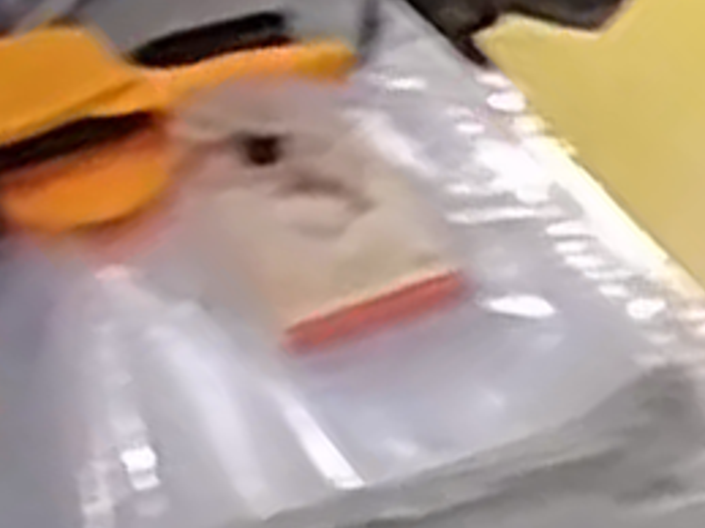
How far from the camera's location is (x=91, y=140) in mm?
1116

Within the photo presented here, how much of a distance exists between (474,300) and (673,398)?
12.3 centimetres

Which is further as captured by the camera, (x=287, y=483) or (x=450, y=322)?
(x=450, y=322)

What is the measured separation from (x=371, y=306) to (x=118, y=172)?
0.550 ft

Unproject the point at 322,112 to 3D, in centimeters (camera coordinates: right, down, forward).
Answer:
(-1.6, -7.9, 112.6)

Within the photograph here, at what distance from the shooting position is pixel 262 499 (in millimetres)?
900

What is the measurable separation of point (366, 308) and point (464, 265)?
0.182ft

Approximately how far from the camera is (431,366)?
0.987m

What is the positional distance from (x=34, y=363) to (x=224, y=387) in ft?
0.379

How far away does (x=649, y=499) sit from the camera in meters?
0.912

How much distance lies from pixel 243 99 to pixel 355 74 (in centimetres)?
6.9

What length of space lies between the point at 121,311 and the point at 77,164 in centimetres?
9.9

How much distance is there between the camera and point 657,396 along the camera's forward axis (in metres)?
0.942

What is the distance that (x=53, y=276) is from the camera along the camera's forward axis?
1065 mm

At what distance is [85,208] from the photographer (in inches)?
42.97

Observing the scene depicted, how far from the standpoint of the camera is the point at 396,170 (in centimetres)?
109.7

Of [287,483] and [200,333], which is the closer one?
[287,483]

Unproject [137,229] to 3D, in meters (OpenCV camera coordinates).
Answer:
(-0.108, -0.017, 1.086)

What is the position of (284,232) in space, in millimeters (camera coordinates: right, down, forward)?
(-33, -15, 1063)

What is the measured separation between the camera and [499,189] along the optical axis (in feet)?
3.534
